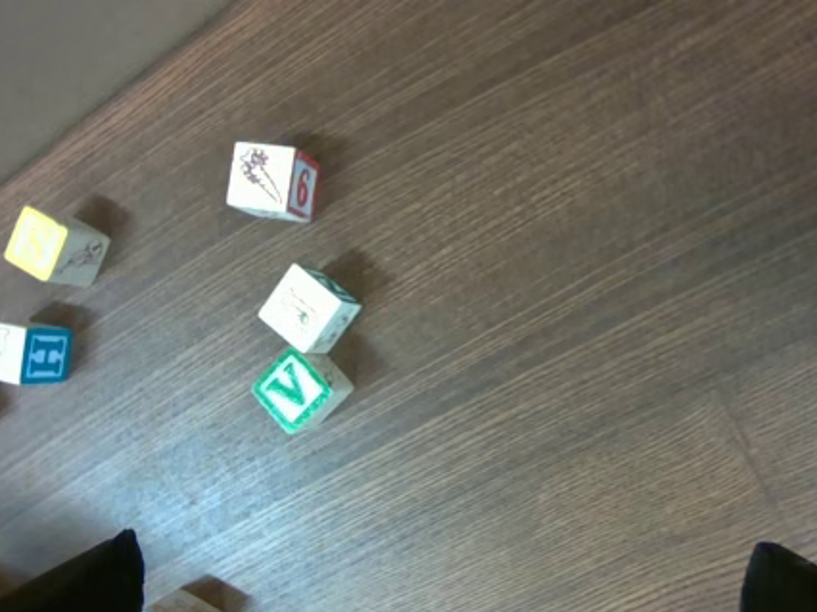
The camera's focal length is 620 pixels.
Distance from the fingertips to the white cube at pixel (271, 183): 0.229 m.
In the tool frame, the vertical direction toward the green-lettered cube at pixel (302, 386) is down.
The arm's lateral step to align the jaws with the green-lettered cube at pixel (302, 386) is 0.064 m to the left.
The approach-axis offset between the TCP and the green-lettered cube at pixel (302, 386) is 0.174 m.
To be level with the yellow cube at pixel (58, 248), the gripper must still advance 0.223 m.
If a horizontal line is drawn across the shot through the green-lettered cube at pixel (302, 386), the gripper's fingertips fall below it.
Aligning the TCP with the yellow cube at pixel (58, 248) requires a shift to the left.
